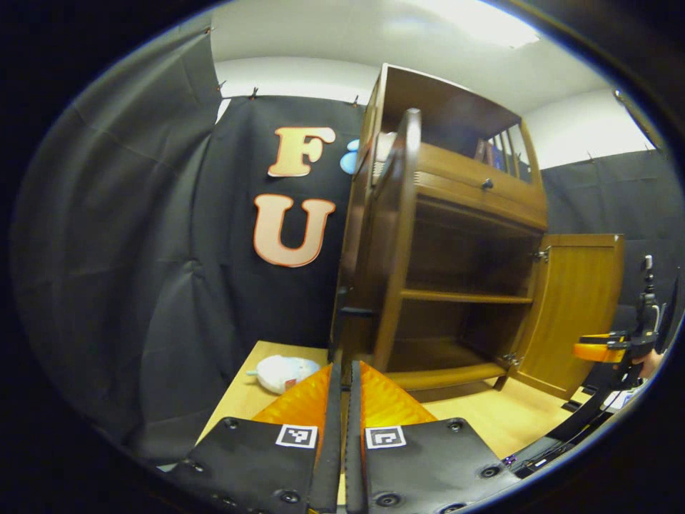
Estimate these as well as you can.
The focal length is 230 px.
> Estimate depth: the spot at pixel (345,198).
94.4 cm
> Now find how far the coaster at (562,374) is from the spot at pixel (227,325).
I can't find the coaster in this picture.
> Between the brown wooden shoe cabinet at (455,235) and the spot at pixel (494,297), which is further from where the shot was taken?
the brown wooden shoe cabinet at (455,235)
> Let me know the depth of the spot at pixel (222,268).
92.1 cm
